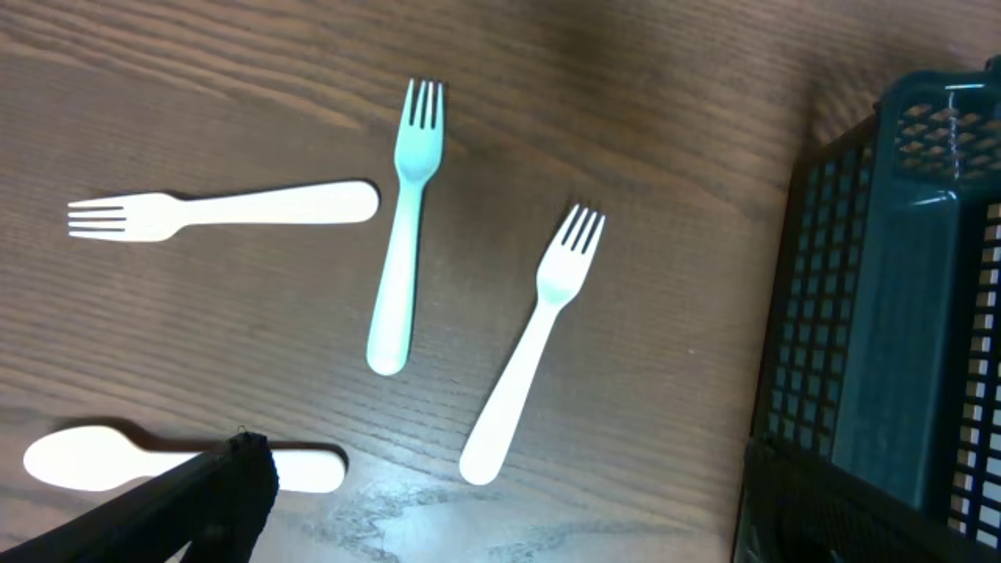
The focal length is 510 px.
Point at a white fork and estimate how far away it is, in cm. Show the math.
Location: (141, 218)
Edge pixels: (68, 222), (377, 203)
Size in pixels = √((377 − 68)² + (222 − 203)²) = 310 px
Physical size ≈ 17.0 cm
Distance = focal length × physical size ÷ size in pixels = 510 × 17.0 ÷ 310 = 28.0 cm
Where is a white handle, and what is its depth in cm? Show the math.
Location: (488, 443)
Edge pixels: (472, 483), (544, 303)
Size in pixels = √((544 − 472)² + (483 − 303)²) = 194 px
Physical size ≈ 10.7 cm
Distance = focal length × physical size ÷ size in pixels = 510 × 10.7 ÷ 194 = 28.1 cm
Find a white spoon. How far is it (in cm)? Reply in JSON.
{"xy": [85, 459], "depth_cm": 26.6}
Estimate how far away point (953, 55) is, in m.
0.30
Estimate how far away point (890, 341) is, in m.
0.29
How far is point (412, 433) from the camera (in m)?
0.28
